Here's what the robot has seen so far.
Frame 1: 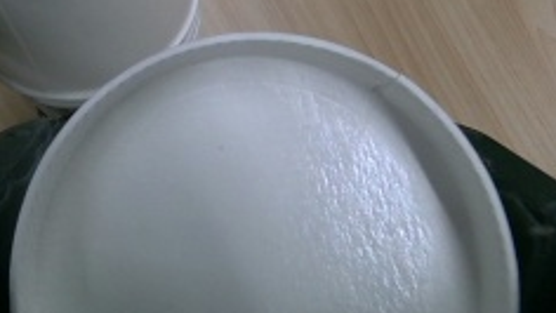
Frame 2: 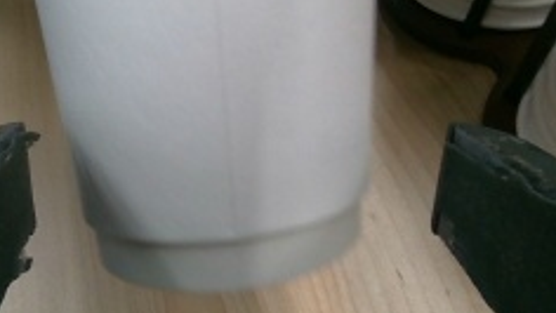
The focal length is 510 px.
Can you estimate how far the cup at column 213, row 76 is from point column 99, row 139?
2.8 cm
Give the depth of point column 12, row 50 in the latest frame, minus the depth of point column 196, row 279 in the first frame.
19.5 cm
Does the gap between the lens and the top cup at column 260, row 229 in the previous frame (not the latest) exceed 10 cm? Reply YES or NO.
NO
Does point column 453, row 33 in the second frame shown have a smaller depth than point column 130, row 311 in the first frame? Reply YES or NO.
NO
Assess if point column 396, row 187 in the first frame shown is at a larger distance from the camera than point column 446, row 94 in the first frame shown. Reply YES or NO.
NO
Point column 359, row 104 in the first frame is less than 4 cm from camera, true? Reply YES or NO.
NO
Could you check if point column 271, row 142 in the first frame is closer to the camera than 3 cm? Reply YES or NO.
NO
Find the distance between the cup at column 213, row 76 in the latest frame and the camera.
9.5 cm
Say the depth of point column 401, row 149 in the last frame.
23.6 cm
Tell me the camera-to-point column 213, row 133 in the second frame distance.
9.9 cm
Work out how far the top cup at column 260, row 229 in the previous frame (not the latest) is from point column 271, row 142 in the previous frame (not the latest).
1.3 cm
